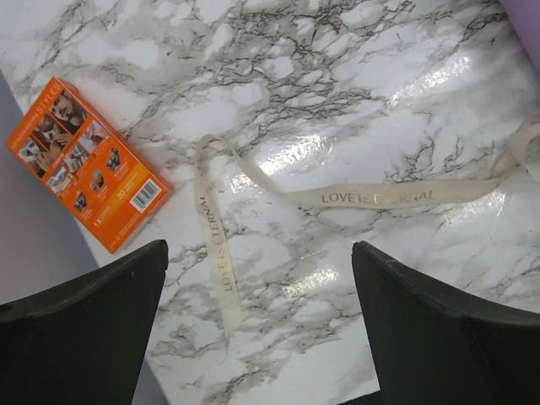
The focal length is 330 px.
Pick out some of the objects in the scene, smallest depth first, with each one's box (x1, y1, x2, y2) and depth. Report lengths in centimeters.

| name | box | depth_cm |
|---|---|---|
| beige ribbon | [195, 116, 540, 337] | 33.2 |
| orange box | [6, 78, 174, 253] | 35.3 |

